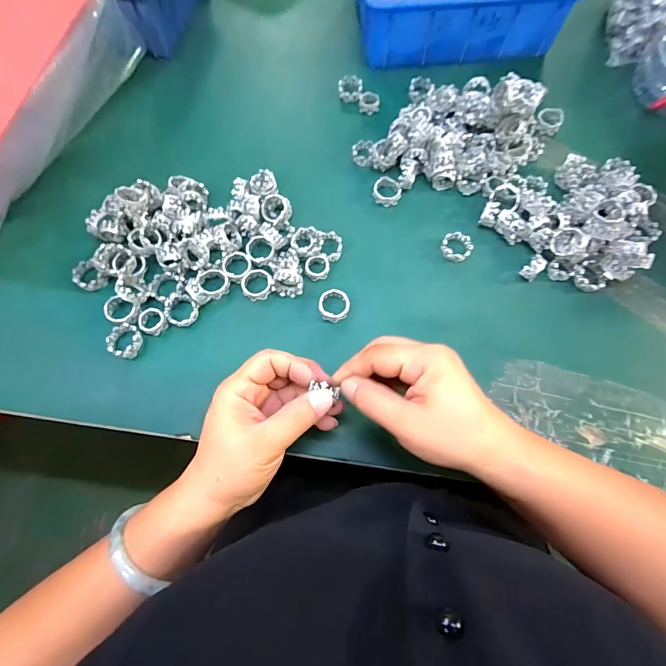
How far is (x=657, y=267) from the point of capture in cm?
34.0

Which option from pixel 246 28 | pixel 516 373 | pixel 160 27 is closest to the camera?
pixel 516 373

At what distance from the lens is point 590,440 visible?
294 millimetres

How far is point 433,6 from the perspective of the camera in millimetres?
381

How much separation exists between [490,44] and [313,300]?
1.240 feet

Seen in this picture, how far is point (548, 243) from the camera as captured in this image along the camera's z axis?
0.339 meters

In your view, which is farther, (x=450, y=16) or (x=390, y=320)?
(x=450, y=16)

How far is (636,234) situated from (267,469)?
0.393 metres

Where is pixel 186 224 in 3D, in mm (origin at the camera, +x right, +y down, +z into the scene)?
(-137, -101, 340)

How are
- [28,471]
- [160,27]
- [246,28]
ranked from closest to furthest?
1. [160,27]
2. [246,28]
3. [28,471]

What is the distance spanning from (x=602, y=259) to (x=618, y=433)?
15.4 centimetres

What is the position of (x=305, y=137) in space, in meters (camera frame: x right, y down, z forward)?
(-0.032, -0.226, 0.421)

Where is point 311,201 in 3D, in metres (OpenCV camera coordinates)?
(-0.023, -0.138, 0.381)

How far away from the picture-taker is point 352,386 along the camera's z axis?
0.804 ft

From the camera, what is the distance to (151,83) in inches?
16.95

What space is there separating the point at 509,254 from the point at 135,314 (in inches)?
13.84

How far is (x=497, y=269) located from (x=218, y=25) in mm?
473

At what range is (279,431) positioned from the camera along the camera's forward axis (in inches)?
9.06

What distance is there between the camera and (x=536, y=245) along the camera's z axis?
34.4cm

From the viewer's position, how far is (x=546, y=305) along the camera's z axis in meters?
0.336

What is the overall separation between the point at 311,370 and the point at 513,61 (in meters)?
0.457

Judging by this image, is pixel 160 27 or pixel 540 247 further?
pixel 160 27

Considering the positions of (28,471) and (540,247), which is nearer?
(540,247)
